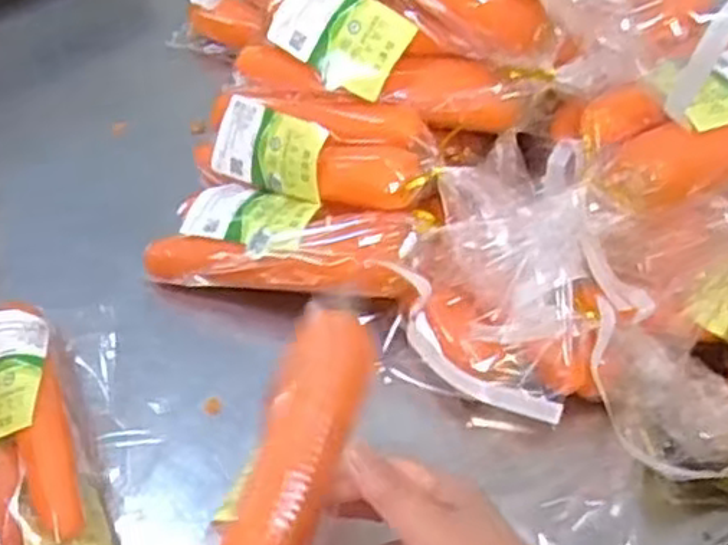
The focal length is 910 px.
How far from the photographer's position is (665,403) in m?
0.57

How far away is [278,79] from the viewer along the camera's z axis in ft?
2.20

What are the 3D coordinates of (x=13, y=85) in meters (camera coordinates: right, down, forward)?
(-0.313, -0.168, 0.796)

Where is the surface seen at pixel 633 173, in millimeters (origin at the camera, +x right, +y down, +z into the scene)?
(155, -57, 547)

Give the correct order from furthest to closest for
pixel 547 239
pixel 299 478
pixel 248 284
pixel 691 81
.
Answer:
pixel 248 284 > pixel 547 239 > pixel 691 81 > pixel 299 478

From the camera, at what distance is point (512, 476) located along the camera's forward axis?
2.041 ft

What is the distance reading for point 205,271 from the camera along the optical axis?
643 mm

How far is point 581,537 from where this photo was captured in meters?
0.58

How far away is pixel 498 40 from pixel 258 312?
0.25m

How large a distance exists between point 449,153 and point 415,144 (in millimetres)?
87

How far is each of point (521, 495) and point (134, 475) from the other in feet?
0.85

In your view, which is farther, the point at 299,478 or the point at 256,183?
the point at 256,183

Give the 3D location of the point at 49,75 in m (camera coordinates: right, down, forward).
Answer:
(-0.287, -0.180, 0.816)

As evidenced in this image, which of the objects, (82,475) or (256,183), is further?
(256,183)

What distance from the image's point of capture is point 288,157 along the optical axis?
2.105 ft

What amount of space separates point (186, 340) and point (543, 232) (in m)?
0.27

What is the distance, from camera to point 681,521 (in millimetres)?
571

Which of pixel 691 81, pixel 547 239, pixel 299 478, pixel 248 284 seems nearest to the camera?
pixel 299 478

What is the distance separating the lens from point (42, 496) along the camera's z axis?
52.1 cm

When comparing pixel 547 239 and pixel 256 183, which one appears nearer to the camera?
pixel 547 239

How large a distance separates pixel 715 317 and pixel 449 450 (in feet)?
0.64

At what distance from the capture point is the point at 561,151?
1.901 feet

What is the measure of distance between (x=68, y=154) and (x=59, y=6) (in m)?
0.19
